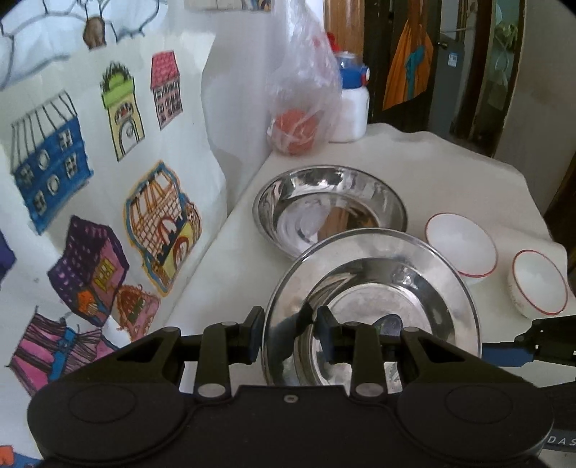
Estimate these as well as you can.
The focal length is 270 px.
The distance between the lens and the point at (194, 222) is 24.7 cm.
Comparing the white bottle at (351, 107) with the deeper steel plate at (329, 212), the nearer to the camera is the deeper steel plate.
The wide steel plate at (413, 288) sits 17.3 cm from the camera.
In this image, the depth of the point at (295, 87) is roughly 33.6 cm.
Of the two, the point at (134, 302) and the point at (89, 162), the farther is the point at (134, 302).
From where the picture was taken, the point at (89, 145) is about 12.0 cm away.
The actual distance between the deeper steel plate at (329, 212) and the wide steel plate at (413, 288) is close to 15.4 cm.
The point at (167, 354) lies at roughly 7.6 cm from the camera.
